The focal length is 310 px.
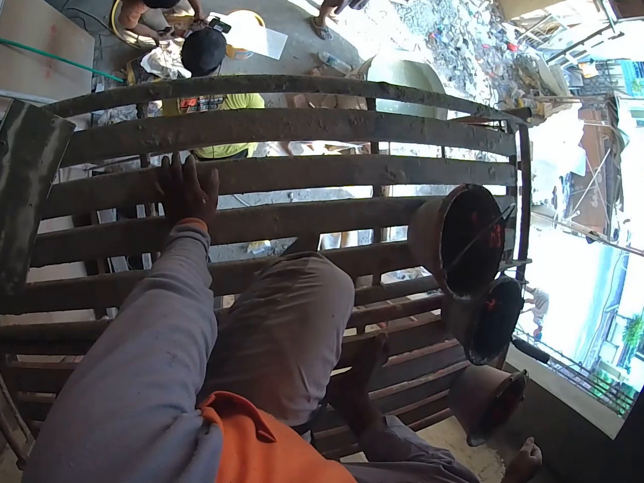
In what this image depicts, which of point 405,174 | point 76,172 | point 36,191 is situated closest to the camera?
point 36,191

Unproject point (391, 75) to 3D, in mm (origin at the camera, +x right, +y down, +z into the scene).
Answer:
(573, -1241, 2090)

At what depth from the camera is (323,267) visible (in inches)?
18.13

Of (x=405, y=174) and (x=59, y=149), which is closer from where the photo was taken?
(x=59, y=149)

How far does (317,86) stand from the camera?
60.0 centimetres

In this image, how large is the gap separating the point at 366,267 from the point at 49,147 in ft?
2.362

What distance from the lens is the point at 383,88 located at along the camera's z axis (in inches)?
25.47

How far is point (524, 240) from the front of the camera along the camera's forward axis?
0.976 meters

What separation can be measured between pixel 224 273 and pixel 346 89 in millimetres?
466

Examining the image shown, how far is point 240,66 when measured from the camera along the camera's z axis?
212.1 centimetres

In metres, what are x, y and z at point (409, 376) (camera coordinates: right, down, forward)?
(0.265, 0.380, 0.818)

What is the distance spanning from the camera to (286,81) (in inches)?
22.36

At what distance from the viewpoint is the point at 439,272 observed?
588mm

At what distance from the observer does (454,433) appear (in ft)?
3.898

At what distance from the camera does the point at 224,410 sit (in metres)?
0.250

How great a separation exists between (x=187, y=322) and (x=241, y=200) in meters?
2.007

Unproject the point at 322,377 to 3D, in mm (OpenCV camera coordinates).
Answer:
(6, 201, 433)

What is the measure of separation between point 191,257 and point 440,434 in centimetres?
138.3

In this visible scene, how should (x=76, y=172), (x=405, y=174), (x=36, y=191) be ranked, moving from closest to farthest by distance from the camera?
(x=36, y=191)
(x=405, y=174)
(x=76, y=172)

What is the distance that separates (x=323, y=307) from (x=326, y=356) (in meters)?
0.074

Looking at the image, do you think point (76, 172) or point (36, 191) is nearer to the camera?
point (36, 191)

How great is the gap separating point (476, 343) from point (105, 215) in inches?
76.85
